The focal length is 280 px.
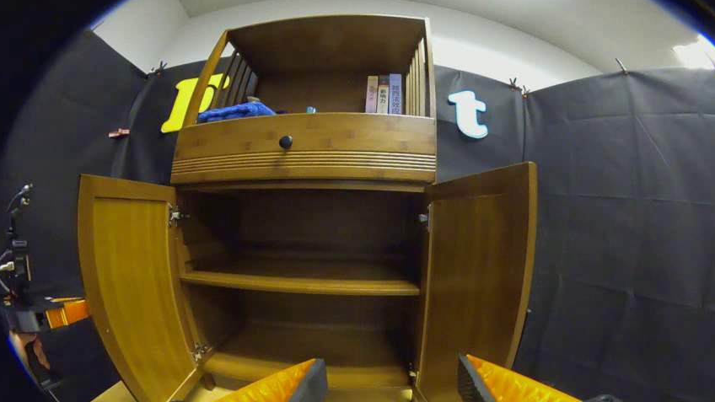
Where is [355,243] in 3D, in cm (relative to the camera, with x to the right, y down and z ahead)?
(-0.8, 16.2, 90.5)

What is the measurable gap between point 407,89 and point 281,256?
2.462ft

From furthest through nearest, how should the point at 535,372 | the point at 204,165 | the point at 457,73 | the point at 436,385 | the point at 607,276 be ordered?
the point at 457,73 → the point at 535,372 → the point at 607,276 → the point at 204,165 → the point at 436,385

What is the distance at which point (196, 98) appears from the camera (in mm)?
554

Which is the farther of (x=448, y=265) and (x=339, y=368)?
(x=339, y=368)

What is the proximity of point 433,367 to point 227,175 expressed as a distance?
0.591m

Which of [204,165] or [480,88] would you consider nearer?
[204,165]

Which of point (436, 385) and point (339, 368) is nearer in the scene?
point (436, 385)

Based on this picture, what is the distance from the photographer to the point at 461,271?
35.2cm

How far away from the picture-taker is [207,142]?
0.522m

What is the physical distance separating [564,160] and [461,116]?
1.754 feet

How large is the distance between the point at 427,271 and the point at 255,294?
67.9 centimetres

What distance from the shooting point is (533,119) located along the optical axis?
1172 millimetres

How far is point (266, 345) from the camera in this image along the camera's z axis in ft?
2.238

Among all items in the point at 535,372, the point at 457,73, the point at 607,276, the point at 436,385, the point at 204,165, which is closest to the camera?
the point at 436,385

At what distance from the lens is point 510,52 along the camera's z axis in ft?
4.245

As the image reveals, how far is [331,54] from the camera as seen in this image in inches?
32.05

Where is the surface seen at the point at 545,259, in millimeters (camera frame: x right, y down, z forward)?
(835, 268, 964)

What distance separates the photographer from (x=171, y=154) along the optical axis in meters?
0.875

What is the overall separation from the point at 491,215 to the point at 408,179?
239 millimetres

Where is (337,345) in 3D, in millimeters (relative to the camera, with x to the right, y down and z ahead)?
(-73, 493, 711)

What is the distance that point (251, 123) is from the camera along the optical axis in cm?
52.6

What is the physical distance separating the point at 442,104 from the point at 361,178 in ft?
2.952
